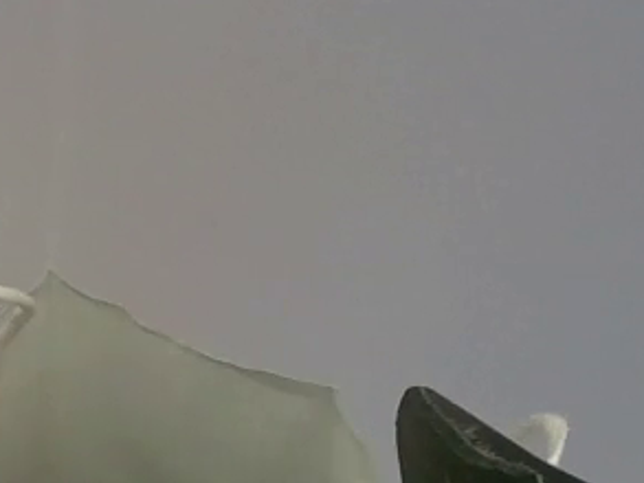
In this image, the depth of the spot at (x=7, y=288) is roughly 22.0 inches.
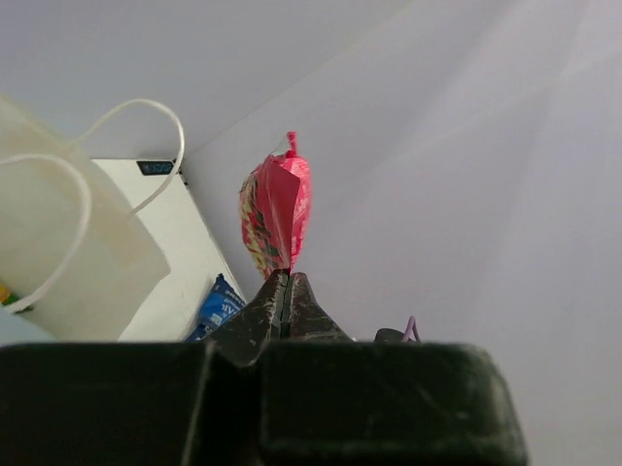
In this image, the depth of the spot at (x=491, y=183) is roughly 27.6 inches.
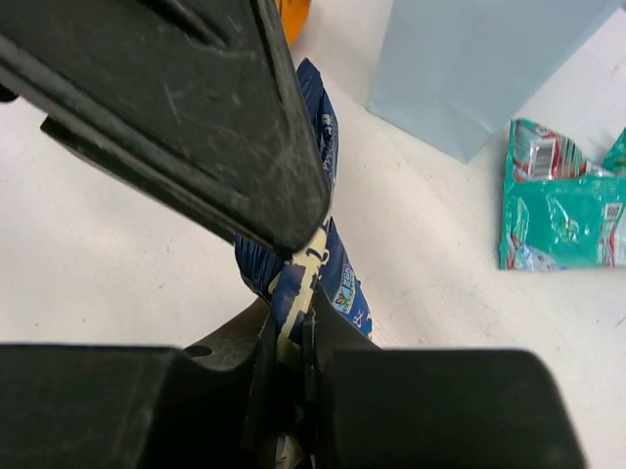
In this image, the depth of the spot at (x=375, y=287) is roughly 12.7 inches.
